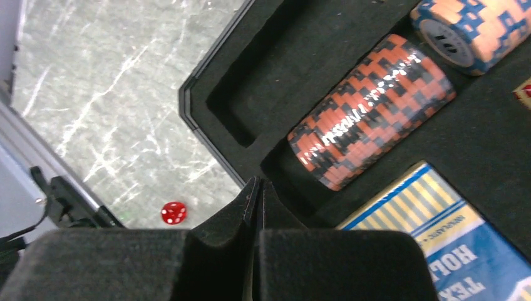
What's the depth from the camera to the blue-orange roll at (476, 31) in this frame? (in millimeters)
96 millimeters
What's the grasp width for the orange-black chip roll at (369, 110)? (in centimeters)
3.7 centimeters
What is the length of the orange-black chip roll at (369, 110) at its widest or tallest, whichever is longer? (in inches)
2.6 inches
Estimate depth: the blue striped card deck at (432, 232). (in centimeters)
11.8 centimeters
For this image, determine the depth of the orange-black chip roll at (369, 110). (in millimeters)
113 millimeters
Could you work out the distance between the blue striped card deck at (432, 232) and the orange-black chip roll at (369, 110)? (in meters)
0.060 meters
